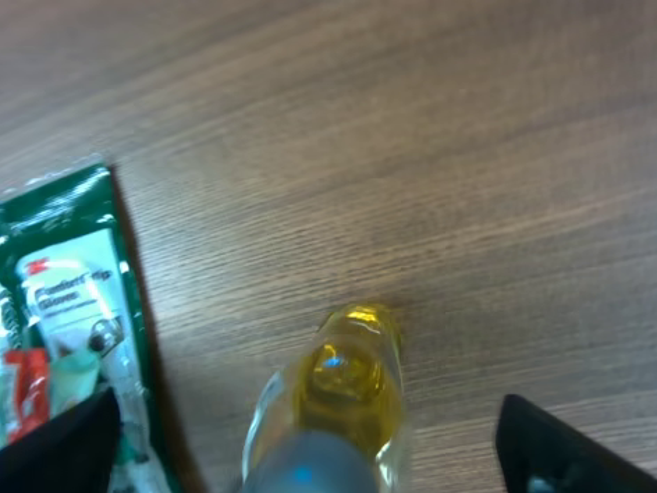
> How far left or right of the fingertips is the green package seen at (x=25, y=263) in mm?
left 167 millimetres
> Along the gripper's pointing direction, how far is the fingertip plane from the green package seen at (x=25, y=263) in mm?
about 164 millimetres
